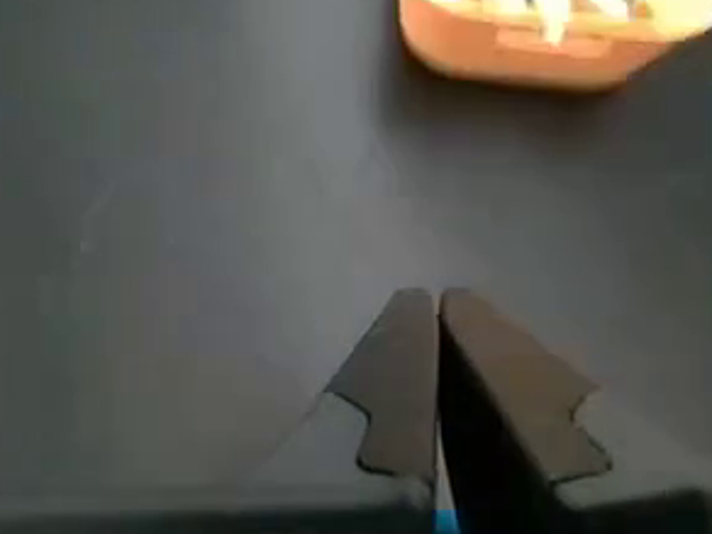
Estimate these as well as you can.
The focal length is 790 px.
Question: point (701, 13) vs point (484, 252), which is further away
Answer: point (484, 252)

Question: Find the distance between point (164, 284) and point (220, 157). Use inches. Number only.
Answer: 2.7

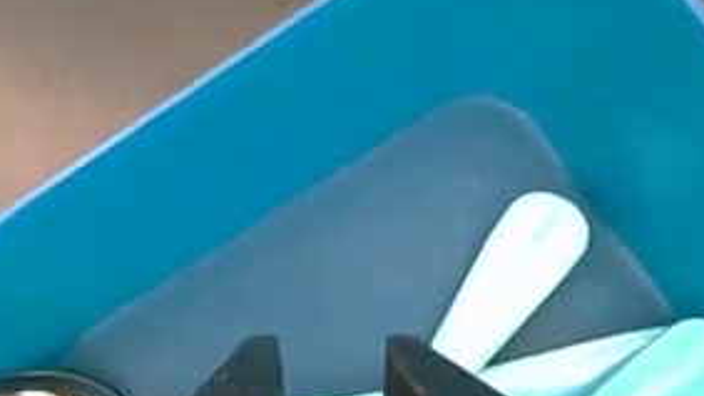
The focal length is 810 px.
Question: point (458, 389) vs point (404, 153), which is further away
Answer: point (404, 153)

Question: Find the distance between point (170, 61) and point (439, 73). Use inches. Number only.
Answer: 2.7

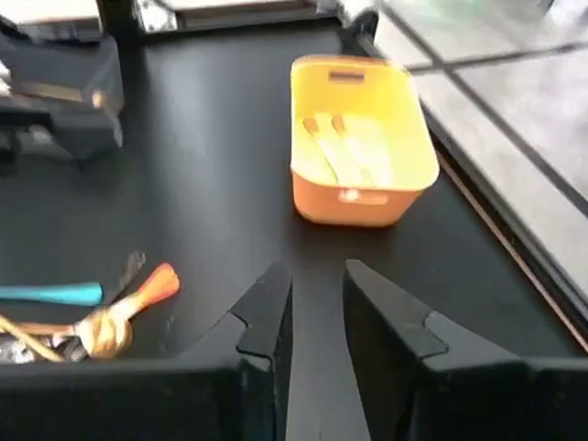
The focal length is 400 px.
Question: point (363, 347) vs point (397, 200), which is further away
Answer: point (397, 200)

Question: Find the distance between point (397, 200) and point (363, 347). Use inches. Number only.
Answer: 13.1

